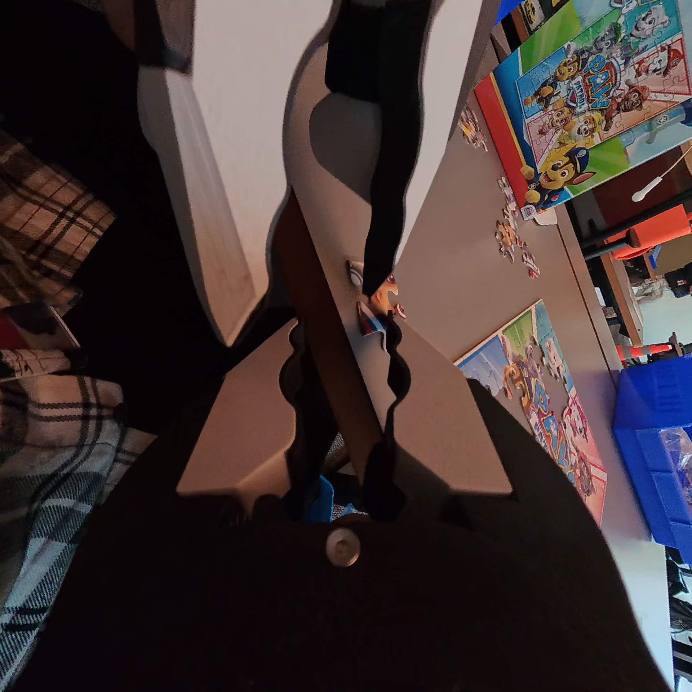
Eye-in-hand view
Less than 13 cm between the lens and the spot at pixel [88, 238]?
No
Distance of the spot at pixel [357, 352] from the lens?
13.6 cm
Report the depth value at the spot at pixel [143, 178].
20.5 cm
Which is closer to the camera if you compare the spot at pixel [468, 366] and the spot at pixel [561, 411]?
The spot at pixel [468, 366]
